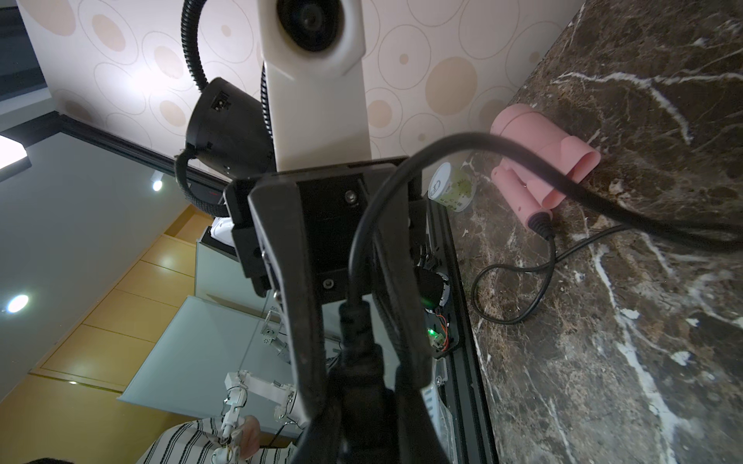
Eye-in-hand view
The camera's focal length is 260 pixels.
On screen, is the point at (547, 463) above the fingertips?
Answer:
no
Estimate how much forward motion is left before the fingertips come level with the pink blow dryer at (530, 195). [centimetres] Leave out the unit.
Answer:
24.6
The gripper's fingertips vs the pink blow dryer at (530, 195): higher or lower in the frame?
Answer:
lower
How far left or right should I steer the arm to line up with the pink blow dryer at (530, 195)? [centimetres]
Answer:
19.6 right
